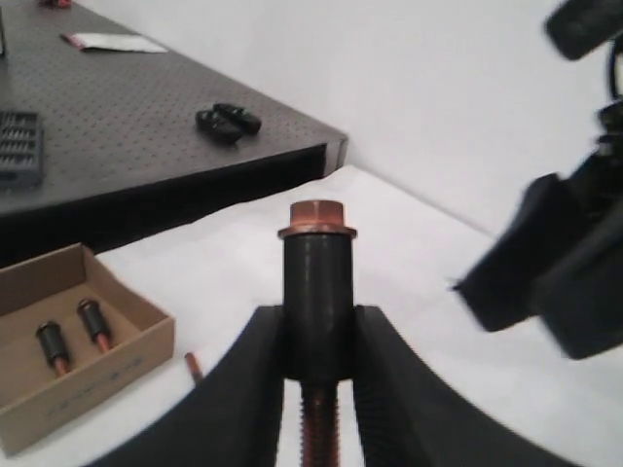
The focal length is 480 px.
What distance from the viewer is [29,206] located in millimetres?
539

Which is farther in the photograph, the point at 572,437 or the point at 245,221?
the point at 245,221

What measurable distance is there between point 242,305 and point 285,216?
0.214 metres

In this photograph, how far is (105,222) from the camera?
2.014 feet

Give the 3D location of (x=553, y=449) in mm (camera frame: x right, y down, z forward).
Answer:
(226, 222, 455)

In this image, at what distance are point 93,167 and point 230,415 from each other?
0.640m

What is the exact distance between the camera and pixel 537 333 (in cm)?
60.0

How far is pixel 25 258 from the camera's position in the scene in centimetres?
55.7

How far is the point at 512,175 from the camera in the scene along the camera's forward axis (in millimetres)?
747

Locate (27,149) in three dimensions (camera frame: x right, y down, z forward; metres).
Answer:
(-0.357, -0.080, 0.610)

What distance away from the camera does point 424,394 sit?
7.7 cm

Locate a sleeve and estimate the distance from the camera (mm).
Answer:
[316,282], 112 mm

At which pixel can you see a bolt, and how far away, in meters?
(318, 215), 0.118 meters

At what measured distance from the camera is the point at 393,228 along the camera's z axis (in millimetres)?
763

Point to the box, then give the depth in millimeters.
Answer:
[116, 374], 410 millimeters

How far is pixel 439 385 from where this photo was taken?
8.1 cm

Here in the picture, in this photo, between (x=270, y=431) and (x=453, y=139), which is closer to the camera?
(x=270, y=431)

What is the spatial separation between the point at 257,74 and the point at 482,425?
108.7 centimetres

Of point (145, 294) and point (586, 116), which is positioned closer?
point (145, 294)

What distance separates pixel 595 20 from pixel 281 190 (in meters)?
0.704
